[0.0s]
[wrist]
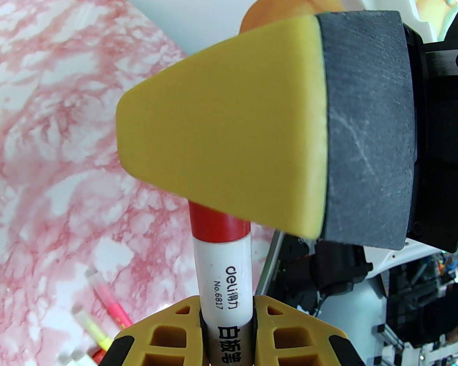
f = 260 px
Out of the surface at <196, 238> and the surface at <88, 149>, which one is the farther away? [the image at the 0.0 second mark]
The surface at <88, 149>
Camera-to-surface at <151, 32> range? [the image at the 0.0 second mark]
About 468 mm
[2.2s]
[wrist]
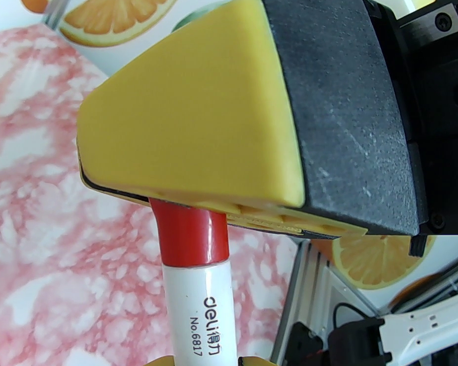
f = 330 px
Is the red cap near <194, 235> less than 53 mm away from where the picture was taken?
No
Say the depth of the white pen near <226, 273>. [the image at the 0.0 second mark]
About 68 mm
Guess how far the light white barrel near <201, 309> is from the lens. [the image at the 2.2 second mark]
About 68 mm
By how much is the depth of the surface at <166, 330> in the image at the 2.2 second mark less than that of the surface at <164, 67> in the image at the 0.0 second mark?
111 mm
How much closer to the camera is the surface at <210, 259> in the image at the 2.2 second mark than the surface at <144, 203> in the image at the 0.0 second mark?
243 mm
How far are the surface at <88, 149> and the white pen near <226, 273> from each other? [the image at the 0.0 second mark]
About 282 mm
